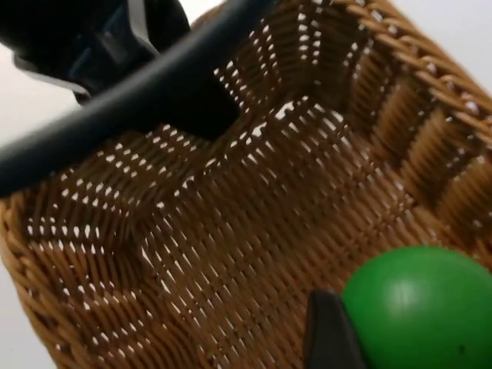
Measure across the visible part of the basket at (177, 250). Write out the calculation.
True size: about 19.8 cm
Opposite edges: (30, 321), (477, 86)
Apparent size = sqrt((477 - 30)^2 + (321 - 86)^2) = 505 px
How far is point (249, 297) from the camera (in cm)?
24.4
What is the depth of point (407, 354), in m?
0.103
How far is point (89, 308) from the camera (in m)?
0.212
